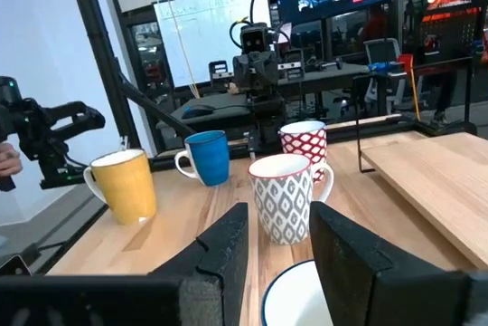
Using screen coordinates where y increases downward, is the dy needed to move a cursor from the grey-patterned mug near (288, 200) to the red-patterned mug near (303, 135) positive or negative?
A) negative
B) positive
=> A) negative
Were the photo reflected across its vertical midline, where would the white handle near (321, 166) end up, right or left?
A) right
B) left
=> B) left
